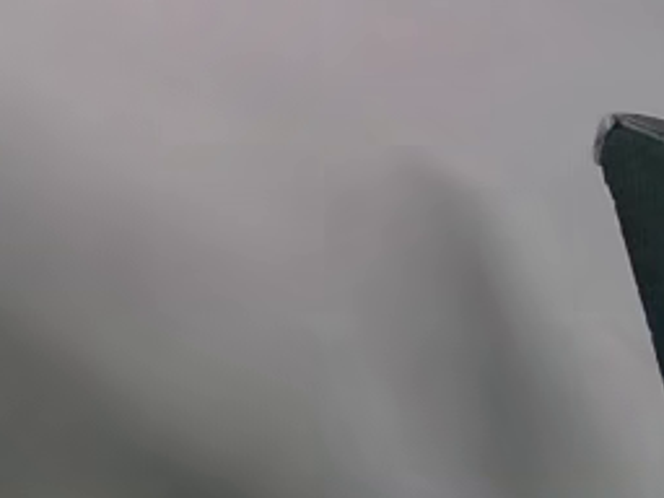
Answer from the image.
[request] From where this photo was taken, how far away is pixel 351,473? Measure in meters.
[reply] About 0.114 meters.
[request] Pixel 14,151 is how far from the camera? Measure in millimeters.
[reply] About 118 millimeters.
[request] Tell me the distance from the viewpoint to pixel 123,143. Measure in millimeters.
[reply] About 123 millimeters.
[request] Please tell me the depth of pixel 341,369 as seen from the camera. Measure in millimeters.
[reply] About 118 millimeters.
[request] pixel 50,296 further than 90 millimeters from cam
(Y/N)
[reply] Y.
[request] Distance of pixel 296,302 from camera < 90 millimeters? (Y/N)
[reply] N.
